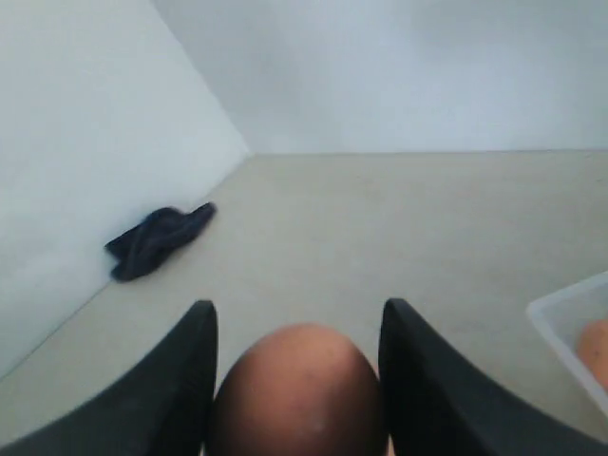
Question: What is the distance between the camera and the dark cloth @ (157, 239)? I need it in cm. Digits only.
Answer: 76.7

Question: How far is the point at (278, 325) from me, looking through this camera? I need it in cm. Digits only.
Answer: 10.1

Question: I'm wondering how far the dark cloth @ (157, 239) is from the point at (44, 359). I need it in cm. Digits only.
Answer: 24.1

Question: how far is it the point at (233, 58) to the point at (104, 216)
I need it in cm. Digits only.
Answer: 34.1

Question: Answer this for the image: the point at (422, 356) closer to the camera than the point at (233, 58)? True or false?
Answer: true

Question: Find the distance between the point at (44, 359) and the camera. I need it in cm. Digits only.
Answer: 71.7

